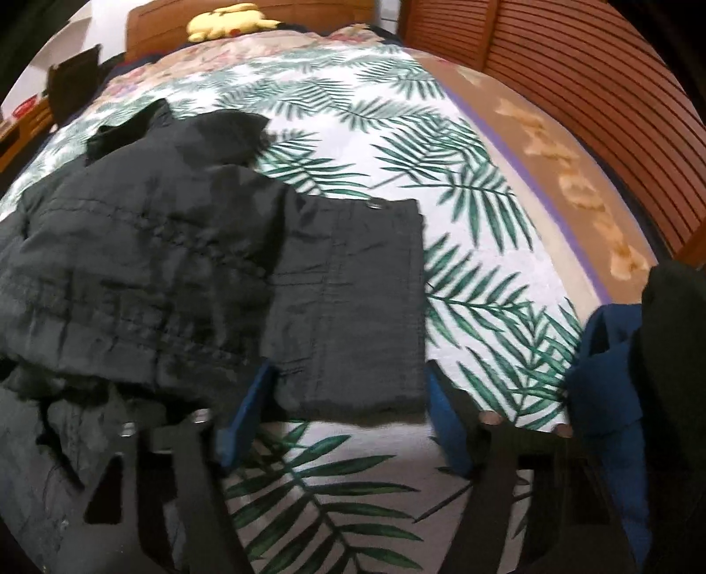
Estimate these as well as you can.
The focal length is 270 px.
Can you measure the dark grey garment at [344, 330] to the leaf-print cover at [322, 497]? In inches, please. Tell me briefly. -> I'd say 2.9 in.
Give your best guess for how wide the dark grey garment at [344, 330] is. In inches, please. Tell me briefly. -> That'd be about 2.9 in.
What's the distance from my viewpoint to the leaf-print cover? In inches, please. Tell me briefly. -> 3.4 in.
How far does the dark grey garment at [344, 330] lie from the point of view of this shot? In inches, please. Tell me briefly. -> Approximately 4.8 in.
